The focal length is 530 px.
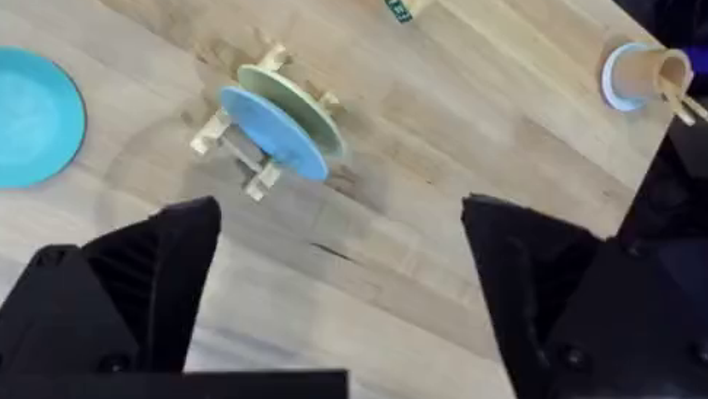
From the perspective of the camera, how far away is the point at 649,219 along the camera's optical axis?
1871 mm

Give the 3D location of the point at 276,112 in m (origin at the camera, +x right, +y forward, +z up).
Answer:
(-0.060, 0.402, 0.066)

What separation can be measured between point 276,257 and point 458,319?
230 mm

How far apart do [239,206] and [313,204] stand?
0.075 metres

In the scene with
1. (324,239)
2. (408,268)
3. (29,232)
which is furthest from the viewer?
(408,268)

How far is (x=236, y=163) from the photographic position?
1.662 feet

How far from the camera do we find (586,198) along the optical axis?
0.665 metres

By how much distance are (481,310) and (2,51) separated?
544 mm

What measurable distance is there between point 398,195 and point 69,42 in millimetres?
344

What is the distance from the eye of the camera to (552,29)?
61.2cm

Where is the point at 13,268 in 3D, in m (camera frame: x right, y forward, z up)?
(-0.292, 0.453, -0.059)

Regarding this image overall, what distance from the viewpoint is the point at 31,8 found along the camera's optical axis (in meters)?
0.426

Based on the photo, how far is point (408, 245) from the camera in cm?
58.6

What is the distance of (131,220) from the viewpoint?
48.0cm

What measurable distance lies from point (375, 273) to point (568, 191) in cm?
26.5

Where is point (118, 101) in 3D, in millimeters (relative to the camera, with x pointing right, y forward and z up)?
(-208, 461, 87)

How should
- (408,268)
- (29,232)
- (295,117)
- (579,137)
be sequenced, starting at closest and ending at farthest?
(295,117) → (29,232) → (408,268) → (579,137)

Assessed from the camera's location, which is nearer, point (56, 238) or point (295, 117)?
point (295, 117)

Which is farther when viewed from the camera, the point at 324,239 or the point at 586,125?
the point at 586,125

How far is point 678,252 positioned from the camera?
1240 millimetres

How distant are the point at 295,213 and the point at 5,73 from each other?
278 millimetres

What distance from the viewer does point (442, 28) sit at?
562 mm
